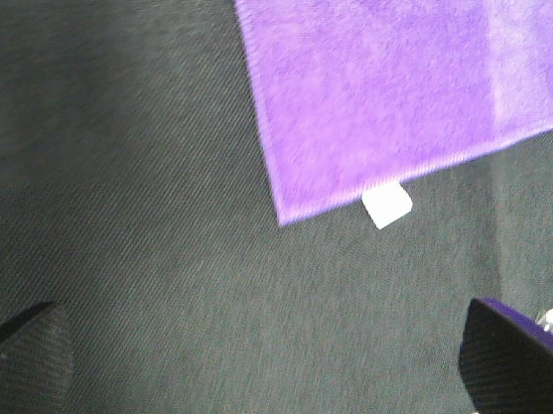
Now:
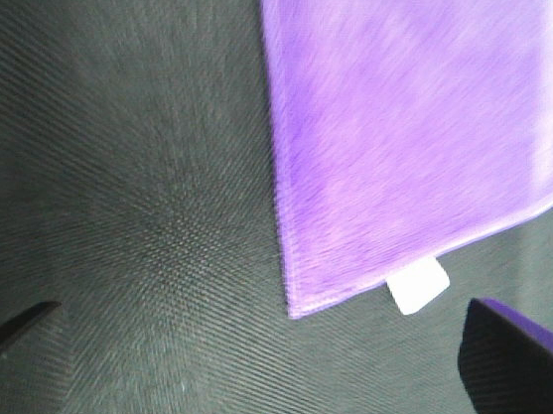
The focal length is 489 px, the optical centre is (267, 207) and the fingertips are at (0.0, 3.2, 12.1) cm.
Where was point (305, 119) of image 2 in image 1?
[275, 71]
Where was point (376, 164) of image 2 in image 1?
[340, 105]
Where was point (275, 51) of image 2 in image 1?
[246, 22]
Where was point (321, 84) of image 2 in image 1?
[286, 44]
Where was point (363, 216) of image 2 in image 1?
[333, 146]
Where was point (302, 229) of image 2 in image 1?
[281, 154]
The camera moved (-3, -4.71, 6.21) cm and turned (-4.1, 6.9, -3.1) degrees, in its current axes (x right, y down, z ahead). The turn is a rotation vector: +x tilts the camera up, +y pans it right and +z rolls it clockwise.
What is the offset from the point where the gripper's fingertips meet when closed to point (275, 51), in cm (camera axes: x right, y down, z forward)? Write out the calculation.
Match in image 1: (246, 22)
Lens distortion: small
Corrected for the turn = (246, 22) rotated by (4.1, -6.9, 3.1) degrees = (196, -24)
Parallax in x = 196 - 275 = -79 px
Pixels from centre = 196 - 267 = -71 px
Depth = (focal length * move right - pixels from centre * move ahead) / parallax = (489 * (-3) - (-71) * 6.21) / (-79) = (-1467 - (-440.91)) / (-79) = -1026.09 / (-79) = 13.0 cm
Right of the camera = (x - centre x) * depth / focal length = (275 - 267) * 13.0 / 489 = 0.2 cm
Down from the camera = (y - centre y) * depth / focal length = (51 - 207) * 13.0 / 489 = -4.1 cm
Offset = (right, down, depth) - fingertips = (0.2, -4.1, 13.0) - (0.0, 3.2, 12.1) = (0.2, -7.3, 0.9) cm
Would closing now pinch that exact spot? no
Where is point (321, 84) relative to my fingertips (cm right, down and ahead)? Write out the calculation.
Match in image 1: (286, 44)
Lens distortion: small
Corrected for the turn = (286, 44) rotated by (4.1, -6.9, 3.1) degrees = (237, 4)
Parallax in x = 237 - 321 = -84 px
Pixels from centre = 237 - 267 = -30 px
Depth = (focal length * move right - pixels from centre * move ahead) / parallax = (489 * (-3) - (-30) * 6.21) / (-84) = (-1467 - (-186.3)) / (-84) = -1280.7 / (-84) = 15.2 cm
Right of the camera = (x - centre x) * depth / focal length = (321 - 267) * 15.2 / 489 = 1.7 cm
Down from the camera = (y - centre y) * depth / focal length = (84 - 207) * 15.2 / 489 = -3.8 cm
Offset = (right, down, depth) - fingertips = (1.7, -3.8, 15.2) - (0.0, 3.2, 12.1) = (1.7, -7.0, 3.1) cm
Would closing now pinch that exact spot? no
